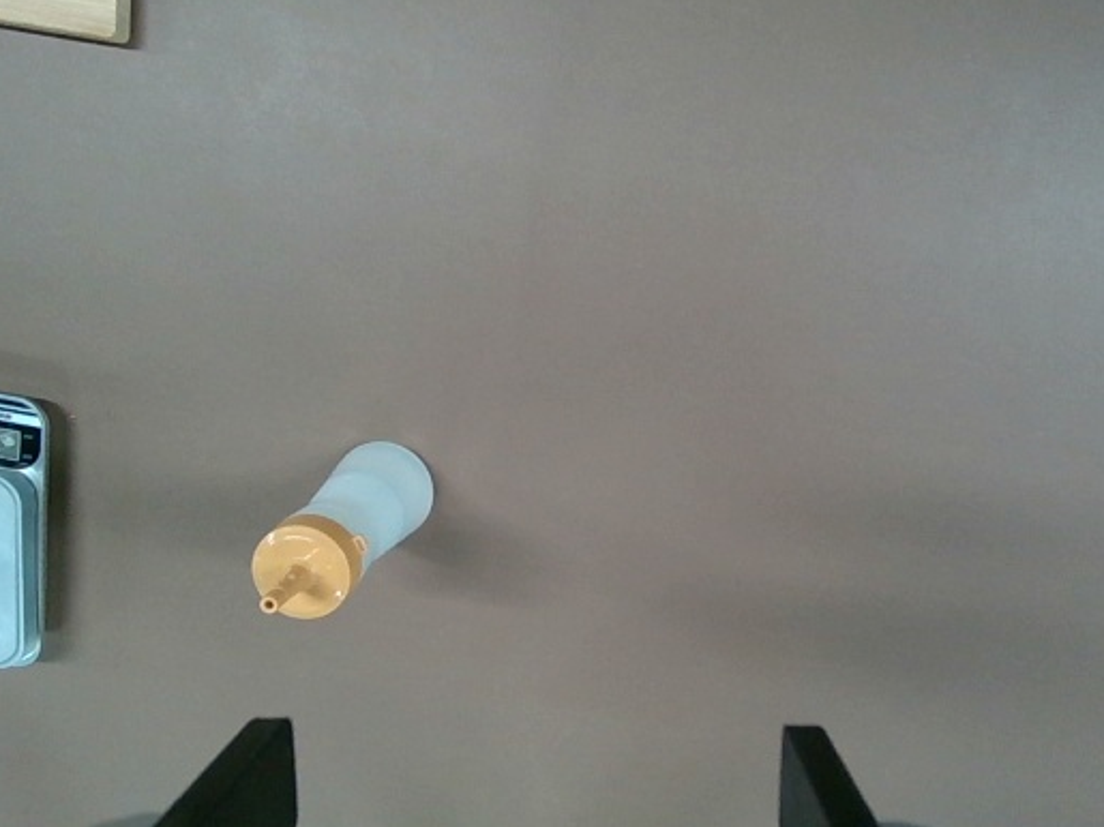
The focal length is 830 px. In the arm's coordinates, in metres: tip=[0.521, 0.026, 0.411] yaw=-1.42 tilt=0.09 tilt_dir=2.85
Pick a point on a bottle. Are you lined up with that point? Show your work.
Bottle: pixel (371, 502)
Going straight down, the gripper lands at: (600, 408)
Error right in the picture ≈ -0.135 m
Error up in the picture ≈ -0.041 m
Picture right, in the arm's axes = (cos(yaw), sin(yaw)) = (cos(-1.42), sin(-1.42)) = (0.150, -0.989)
Picture up, in the arm's axes = (-sin(yaw), cos(yaw)) = (0.989, 0.150)
Move = error right × picture right + error up × picture up = -0.135 × (0.150, -0.989) + (-0.041) × (0.989, 0.150) = (-0.061, 0.127) m
Goal = tip + move = (0.521, 0.026) + (-0.061, 0.127) = (0.460, 0.153) m
Length of the move = √((-0.061)² + 0.127²) = 0.141 m
Lined up (within 0.02 m)? 0.141 ≥ 0.02, so no
